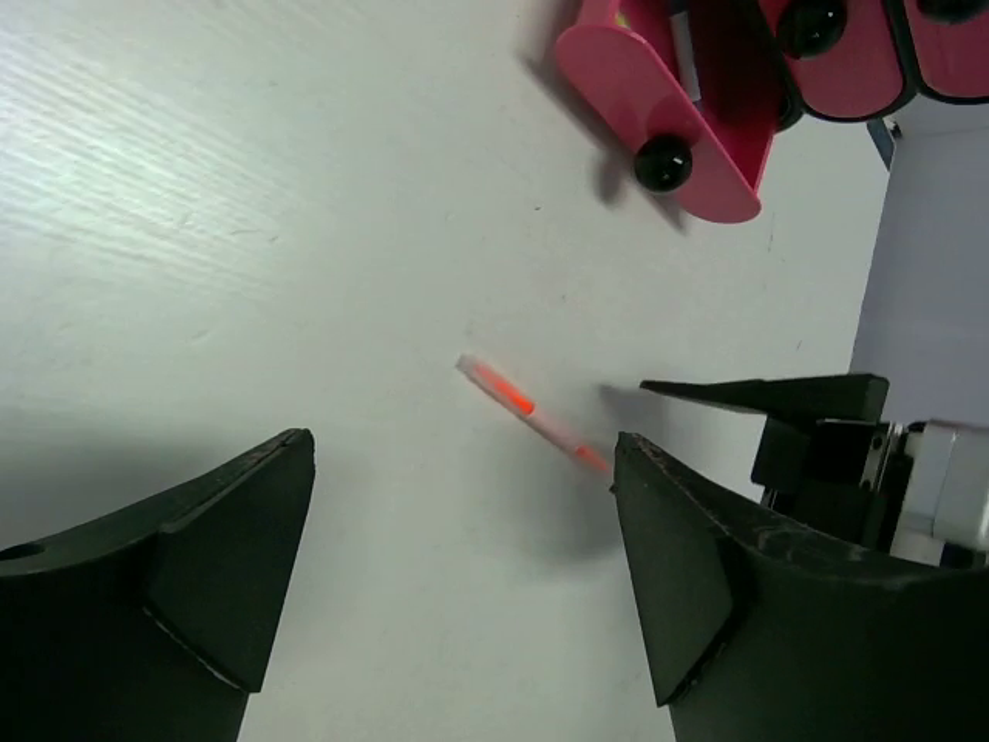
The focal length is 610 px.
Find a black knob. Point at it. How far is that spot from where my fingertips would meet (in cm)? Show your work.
Where the fingertips would meet: pixel (461, 445), depth ≈ 14.9 cm
Black knob: pixel (665, 161), depth ≈ 31.9 cm
Forward = object depth − fingertip depth = 31.9 − 14.9 = 17.0 cm
Right of the fingertips ≈ 10.2 cm
Down from the fingertips ≈ -13.0 cm
Straight-line distance = √(forward² + right² + down²) = √(17.0² + 10.2² + (-13.0)²) = 23.7 cm
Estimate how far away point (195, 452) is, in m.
0.214
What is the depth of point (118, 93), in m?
0.184
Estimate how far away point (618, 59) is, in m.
0.279
